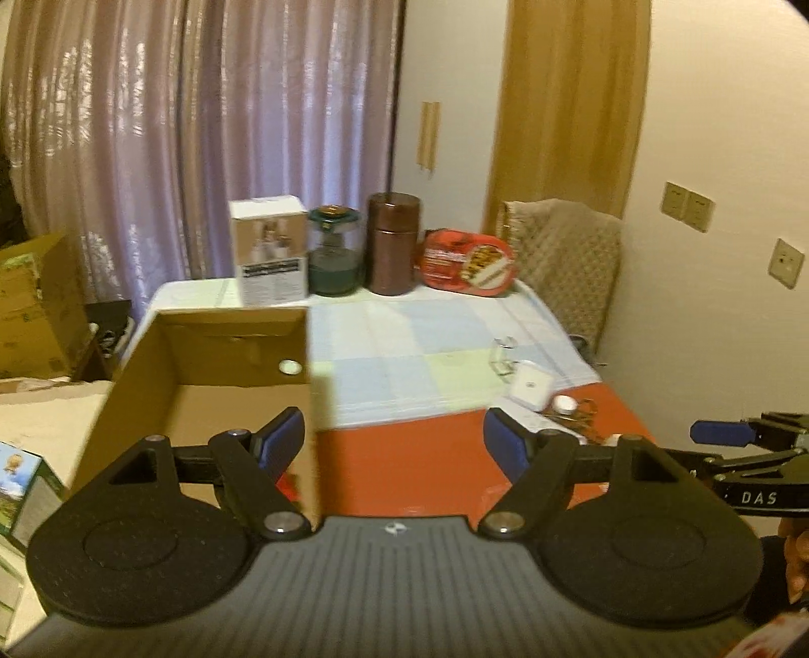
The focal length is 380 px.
[request] Which side of the image, left or right, is nearer to the cardboard box at pixel (268,229)?
[reply] left
[request] Panning which way, left or right, would be a mistake if you want the cardboard box at pixel (268,229) centred in the shot?
[reply] right
